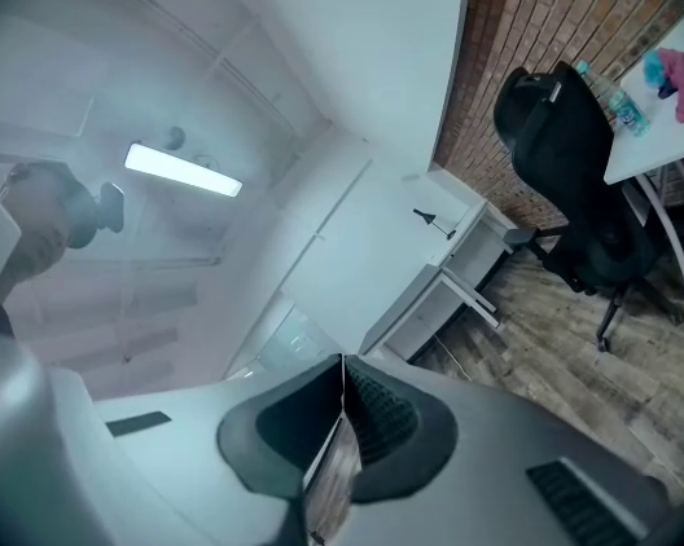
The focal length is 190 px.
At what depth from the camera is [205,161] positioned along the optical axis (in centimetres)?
156.9

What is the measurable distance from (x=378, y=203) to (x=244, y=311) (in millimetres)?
2510

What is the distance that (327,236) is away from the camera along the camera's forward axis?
7.843 feet

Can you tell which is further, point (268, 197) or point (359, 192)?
point (268, 197)

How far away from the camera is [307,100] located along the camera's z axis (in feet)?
5.742

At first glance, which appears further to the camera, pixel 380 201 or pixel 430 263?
pixel 380 201

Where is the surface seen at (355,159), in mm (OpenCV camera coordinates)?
(163, -1380, 2146)

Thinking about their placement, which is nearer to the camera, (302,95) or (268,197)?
(302,95)

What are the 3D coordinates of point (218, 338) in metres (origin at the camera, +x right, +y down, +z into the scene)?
(-2.199, 1.194, 3.106)

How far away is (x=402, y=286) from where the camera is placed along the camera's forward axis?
2203 mm

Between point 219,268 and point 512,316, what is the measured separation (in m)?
3.760

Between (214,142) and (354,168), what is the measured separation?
5.147 ft

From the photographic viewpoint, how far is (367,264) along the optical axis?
228.9cm

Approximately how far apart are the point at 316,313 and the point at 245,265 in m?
1.302

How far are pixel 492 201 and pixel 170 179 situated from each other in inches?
114.14

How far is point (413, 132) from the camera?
1.327 metres

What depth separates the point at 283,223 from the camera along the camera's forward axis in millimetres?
2510

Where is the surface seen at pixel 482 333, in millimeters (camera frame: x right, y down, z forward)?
(1195, 535, 1432)

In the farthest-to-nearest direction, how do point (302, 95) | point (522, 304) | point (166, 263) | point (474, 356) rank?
1. point (166, 263)
2. point (302, 95)
3. point (474, 356)
4. point (522, 304)

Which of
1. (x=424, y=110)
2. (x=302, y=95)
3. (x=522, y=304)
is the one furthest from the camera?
(x=302, y=95)

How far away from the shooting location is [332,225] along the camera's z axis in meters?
2.354

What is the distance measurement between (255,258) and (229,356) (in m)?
1.869

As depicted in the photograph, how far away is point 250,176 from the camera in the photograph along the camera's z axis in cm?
220.1
